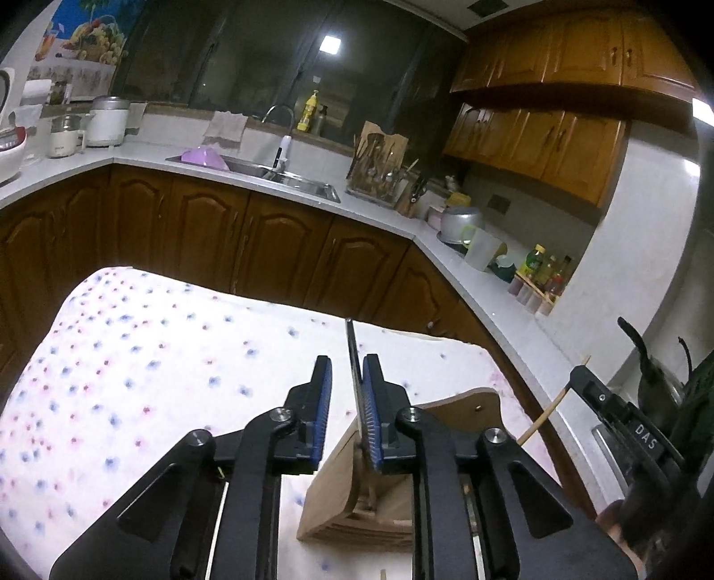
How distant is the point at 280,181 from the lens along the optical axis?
1262mm

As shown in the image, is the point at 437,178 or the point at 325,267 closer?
the point at 325,267

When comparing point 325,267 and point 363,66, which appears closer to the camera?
point 325,267

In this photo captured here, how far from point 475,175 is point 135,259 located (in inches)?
83.24

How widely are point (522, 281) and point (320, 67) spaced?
1643 millimetres

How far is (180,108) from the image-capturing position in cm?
115.1

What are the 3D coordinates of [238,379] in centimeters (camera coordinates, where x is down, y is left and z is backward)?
(10.4, 12.7, -30.5)

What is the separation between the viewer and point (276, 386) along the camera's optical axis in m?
0.318

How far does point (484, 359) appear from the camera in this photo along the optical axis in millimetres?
527

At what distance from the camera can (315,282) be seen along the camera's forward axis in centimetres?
124.6

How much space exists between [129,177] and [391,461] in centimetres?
133.9

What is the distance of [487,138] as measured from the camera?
1140 millimetres

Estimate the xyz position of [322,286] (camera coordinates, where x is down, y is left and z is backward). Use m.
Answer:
(-0.031, 0.095, -1.263)

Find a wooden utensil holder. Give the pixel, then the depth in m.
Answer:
(464, 415), 0.157 m

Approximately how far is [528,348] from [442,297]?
0.361 meters

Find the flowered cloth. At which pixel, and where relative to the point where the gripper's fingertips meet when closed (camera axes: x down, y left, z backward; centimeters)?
[133,365], offset (5.0, 24.7, -11.7)

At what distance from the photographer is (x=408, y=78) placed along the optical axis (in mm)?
1357

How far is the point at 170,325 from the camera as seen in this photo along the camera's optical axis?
0.325 meters

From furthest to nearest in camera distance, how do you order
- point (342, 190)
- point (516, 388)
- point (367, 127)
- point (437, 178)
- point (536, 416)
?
point (437, 178)
point (342, 190)
point (367, 127)
point (516, 388)
point (536, 416)
